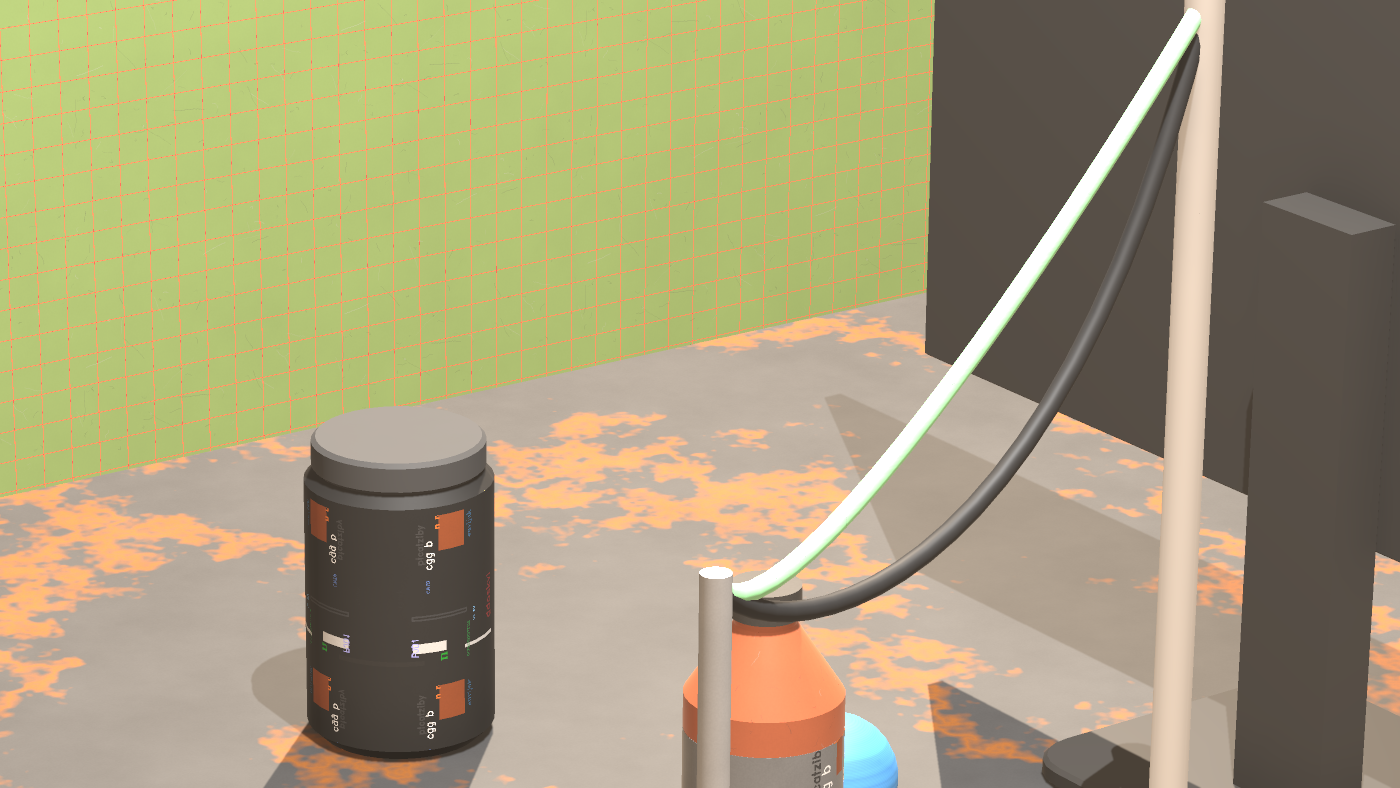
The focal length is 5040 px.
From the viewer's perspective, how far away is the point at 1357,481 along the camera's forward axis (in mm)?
2143

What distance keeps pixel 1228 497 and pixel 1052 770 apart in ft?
1.261

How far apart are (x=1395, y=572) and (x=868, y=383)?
37.1cm

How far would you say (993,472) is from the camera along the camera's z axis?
1979 millimetres

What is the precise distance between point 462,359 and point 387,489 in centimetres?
60.9

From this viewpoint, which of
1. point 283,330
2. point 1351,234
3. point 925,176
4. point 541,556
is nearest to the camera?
point 1351,234

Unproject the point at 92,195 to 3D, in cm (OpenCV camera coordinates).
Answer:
(-32.0, -10.5, 265.8)

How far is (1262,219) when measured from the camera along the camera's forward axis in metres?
2.143

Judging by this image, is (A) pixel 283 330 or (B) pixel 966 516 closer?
(B) pixel 966 516

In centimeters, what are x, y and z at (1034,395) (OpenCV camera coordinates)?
(15.5, 0.1, 233.8)

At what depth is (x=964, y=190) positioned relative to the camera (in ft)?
7.717

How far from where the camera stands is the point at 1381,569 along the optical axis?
2503 millimetres

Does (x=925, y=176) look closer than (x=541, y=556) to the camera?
No

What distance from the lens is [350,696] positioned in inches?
88.97

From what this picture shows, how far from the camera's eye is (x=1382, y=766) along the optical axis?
7.385ft

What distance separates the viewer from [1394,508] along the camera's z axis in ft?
7.051

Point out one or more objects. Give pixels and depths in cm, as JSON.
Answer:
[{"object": "jar", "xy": [399, 582], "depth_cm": 223.6}]

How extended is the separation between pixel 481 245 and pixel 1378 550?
78.7 cm
